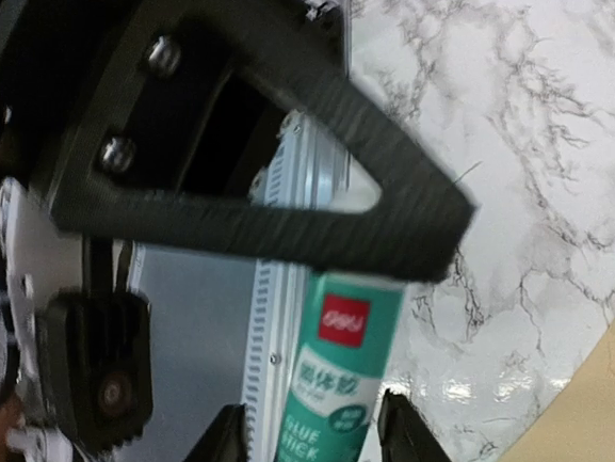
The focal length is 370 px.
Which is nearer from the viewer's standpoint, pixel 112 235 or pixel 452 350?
pixel 112 235

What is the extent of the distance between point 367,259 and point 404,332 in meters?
0.233

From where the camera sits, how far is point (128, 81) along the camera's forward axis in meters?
0.056

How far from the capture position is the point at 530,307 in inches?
8.20

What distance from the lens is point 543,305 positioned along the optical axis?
0.664ft

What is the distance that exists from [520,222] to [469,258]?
4.6cm

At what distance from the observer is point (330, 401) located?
6.8 cm

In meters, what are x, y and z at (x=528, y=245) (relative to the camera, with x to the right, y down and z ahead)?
(0.152, 0.010, 0.223)

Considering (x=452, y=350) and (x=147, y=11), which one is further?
(x=452, y=350)

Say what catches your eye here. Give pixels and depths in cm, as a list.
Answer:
- envelope [597, 418]: 15.1 cm
- glue stick [332, 397]: 6.7 cm

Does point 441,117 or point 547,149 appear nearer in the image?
point 547,149

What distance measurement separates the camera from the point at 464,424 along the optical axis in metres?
0.210

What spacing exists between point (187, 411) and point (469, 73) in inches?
20.04

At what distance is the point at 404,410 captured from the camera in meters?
0.084

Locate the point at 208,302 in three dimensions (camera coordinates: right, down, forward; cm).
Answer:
(-13.1, 9.4, 46.9)

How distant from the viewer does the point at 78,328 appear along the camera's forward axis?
8.2 cm

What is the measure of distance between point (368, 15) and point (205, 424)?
1.874 feet

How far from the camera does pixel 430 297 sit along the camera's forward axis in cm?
26.3
